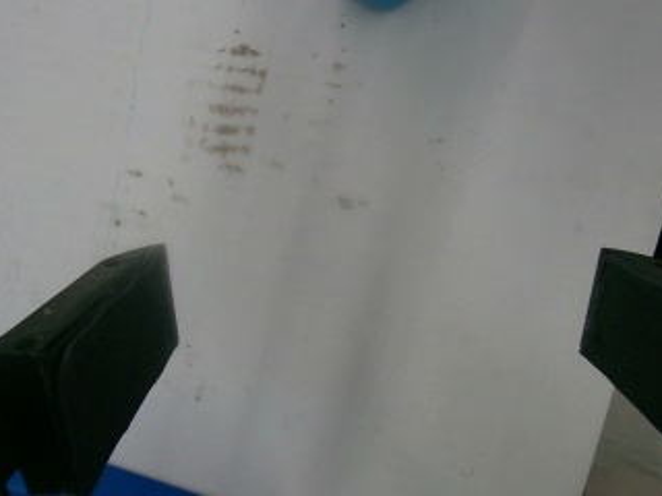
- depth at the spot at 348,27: 245 mm
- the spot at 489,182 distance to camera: 239 mm
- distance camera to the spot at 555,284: 237 mm
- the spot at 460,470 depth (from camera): 248 mm
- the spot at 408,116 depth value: 243 mm
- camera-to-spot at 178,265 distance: 264 mm
